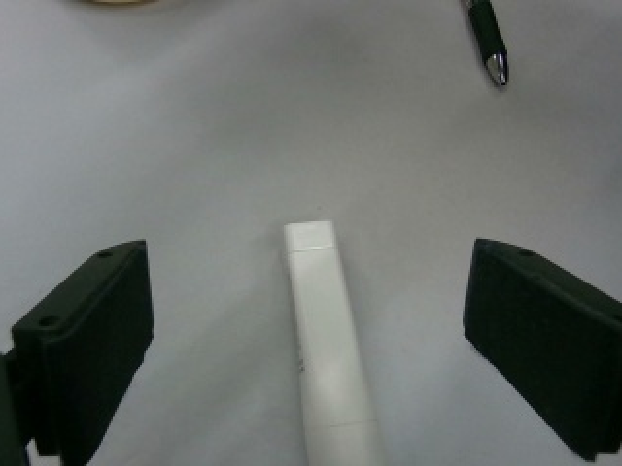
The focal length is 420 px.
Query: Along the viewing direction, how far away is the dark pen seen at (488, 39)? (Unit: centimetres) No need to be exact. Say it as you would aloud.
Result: twenty-three centimetres
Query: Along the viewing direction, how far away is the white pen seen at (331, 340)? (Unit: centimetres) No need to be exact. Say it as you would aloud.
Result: fourteen centimetres
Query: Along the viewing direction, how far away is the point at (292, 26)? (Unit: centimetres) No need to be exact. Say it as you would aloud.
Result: twenty-three centimetres
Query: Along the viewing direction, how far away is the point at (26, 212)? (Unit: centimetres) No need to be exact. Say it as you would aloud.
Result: seventeen centimetres
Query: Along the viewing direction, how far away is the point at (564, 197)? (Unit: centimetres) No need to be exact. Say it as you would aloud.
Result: twenty centimetres
